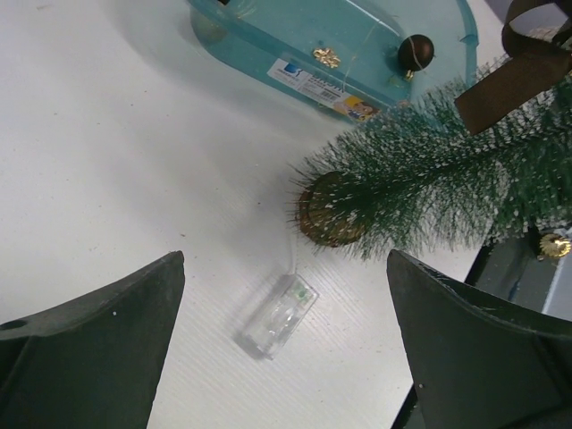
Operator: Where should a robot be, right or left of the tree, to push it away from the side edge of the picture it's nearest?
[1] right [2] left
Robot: 1
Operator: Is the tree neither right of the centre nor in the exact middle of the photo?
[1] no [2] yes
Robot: 1
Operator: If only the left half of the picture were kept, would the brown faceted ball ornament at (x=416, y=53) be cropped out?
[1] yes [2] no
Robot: 1
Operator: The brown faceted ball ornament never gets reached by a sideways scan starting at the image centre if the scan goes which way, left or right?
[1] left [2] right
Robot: 1
